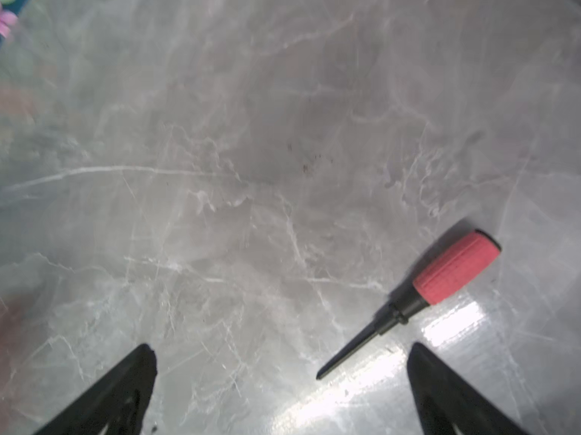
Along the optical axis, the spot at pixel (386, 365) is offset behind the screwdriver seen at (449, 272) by 0.03 m.
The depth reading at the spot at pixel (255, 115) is 0.23 m.
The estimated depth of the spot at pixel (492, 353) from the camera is 0.18 m.
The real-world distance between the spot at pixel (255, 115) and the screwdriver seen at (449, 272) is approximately 0.19 m.
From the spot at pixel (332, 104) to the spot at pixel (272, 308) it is 0.17 m.
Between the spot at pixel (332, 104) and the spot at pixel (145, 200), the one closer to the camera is the spot at pixel (332, 104).
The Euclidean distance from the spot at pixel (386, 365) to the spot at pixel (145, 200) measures 0.27 m.
